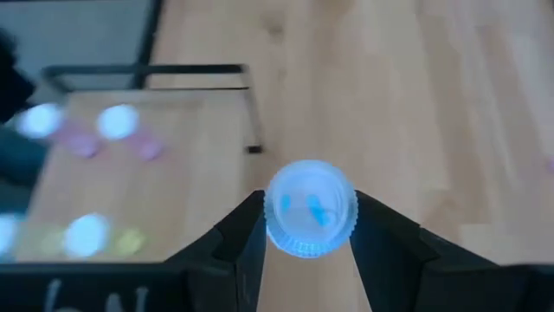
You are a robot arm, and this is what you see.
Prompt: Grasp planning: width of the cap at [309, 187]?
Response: About 3.0 cm.

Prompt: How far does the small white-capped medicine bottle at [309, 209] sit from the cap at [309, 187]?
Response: About 0.7 cm.

